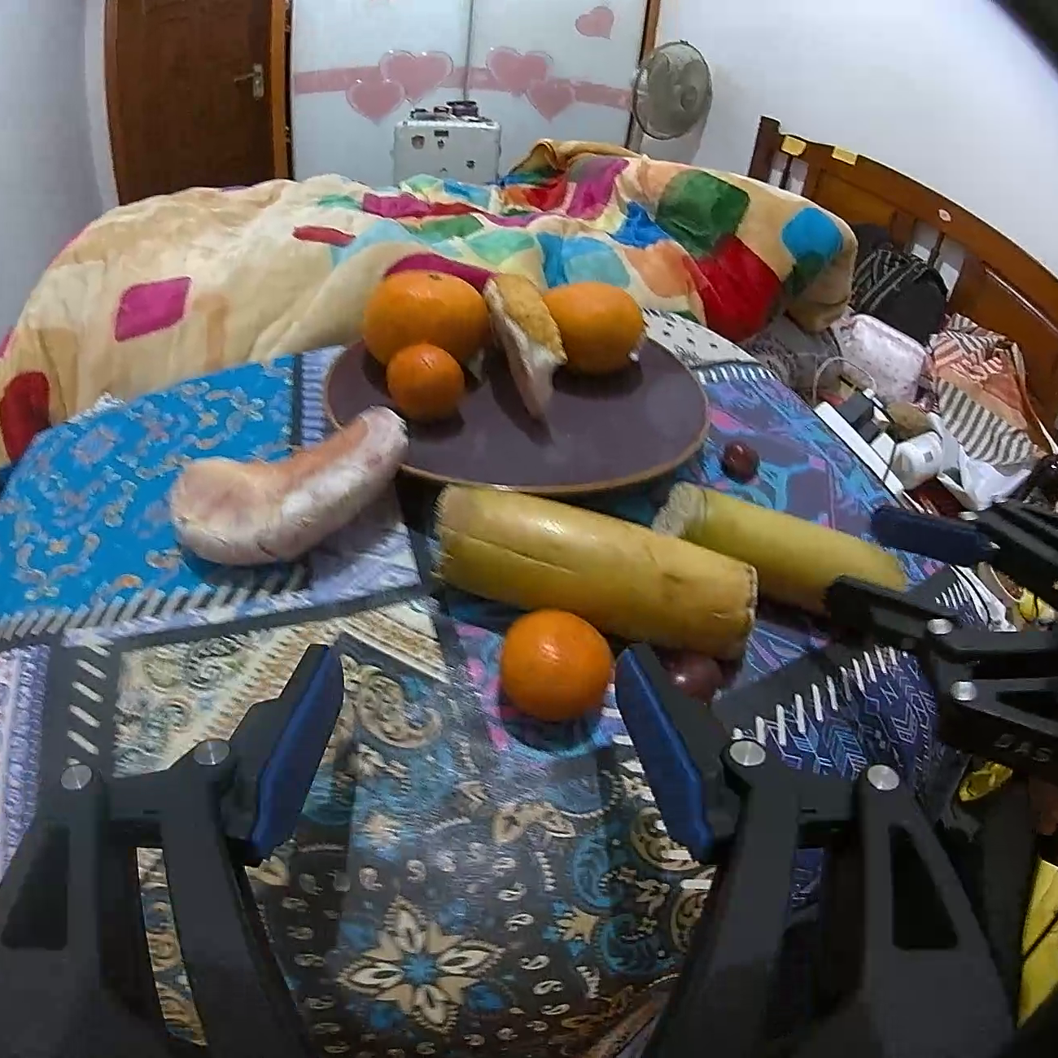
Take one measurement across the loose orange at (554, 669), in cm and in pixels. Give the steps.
True size ≈ 3.1 cm
Edge pixels: (544, 720), (566, 612)
Size in the image = √((566 − 544)² + (720 − 612)²) = 110 px
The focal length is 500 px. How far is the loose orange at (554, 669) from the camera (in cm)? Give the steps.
Distance = focal length × true size ÷ size in the image = 500 × 3.1 ÷ 110 = 14.1 cm
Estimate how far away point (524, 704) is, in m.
0.131
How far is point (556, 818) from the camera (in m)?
0.120
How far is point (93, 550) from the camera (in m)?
0.179
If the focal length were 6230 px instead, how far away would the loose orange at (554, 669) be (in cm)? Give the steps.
Distance = focal length × true size ÷ size in the image = 6230 × 3.1 ÷ 110 = 175.6 cm
